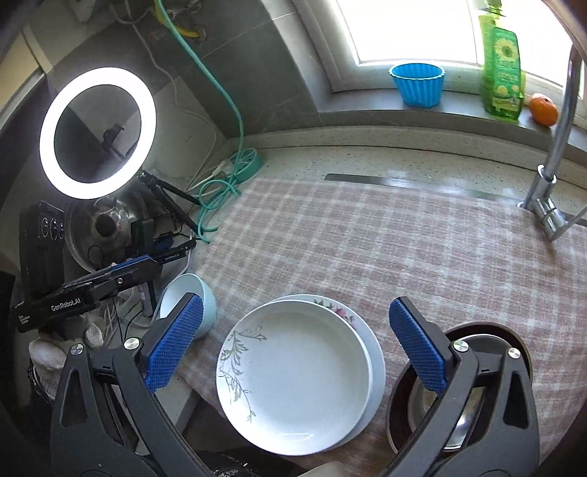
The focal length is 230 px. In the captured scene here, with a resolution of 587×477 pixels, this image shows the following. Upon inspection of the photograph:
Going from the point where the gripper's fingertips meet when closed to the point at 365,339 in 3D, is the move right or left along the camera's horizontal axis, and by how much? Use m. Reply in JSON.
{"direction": "right", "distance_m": 0.074}

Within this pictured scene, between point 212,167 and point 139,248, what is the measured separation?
1.016ft

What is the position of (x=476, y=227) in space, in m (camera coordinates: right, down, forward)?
(0.254, -0.007, 0.242)

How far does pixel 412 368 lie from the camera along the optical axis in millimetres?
146

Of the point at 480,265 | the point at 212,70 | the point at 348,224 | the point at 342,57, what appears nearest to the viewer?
the point at 480,265

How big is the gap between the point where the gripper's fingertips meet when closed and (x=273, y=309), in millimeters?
137

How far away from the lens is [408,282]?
0.249 m

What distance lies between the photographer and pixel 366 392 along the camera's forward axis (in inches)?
6.23

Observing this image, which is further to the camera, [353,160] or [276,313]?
[353,160]

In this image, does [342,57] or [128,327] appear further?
[128,327]

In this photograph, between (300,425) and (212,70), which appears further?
(212,70)

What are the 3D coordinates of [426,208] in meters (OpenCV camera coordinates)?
(0.195, -0.034, 0.294)

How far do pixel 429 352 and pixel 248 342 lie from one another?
24.0 cm

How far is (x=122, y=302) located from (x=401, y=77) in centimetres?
85.3

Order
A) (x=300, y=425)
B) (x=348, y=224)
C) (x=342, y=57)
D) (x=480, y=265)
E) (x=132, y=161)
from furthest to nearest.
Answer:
1. (x=342, y=57)
2. (x=132, y=161)
3. (x=348, y=224)
4. (x=480, y=265)
5. (x=300, y=425)

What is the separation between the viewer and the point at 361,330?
22.1 cm

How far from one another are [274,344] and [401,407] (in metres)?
0.167

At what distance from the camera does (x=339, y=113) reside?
437mm

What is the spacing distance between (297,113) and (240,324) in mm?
461

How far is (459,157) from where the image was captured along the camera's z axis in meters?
0.345

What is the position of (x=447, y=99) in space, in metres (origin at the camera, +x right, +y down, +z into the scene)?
(0.316, -0.275, 0.327)

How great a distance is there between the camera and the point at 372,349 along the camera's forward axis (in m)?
0.204

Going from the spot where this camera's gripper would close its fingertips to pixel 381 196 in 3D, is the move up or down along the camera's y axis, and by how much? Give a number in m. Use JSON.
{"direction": "up", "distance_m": 0.094}

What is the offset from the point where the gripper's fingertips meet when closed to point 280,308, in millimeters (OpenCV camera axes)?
(-17, 50, 120)

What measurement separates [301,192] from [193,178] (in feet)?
1.270

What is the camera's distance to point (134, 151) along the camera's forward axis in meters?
0.359

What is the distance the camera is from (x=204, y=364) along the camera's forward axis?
0.990 ft
